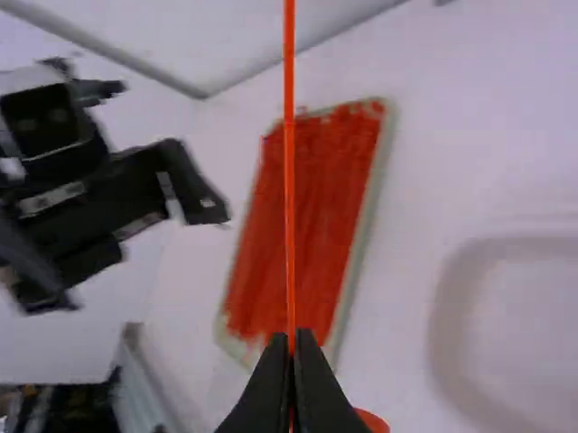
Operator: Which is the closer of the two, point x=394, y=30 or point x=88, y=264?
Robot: Point x=88, y=264.
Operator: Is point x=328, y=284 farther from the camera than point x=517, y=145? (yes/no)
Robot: Yes.
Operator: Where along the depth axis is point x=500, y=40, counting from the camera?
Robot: Around 31.9 centimetres.
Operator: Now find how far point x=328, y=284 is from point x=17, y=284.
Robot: Around 28.6 centimetres.
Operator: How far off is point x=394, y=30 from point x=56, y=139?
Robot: Around 39.7 centimetres.
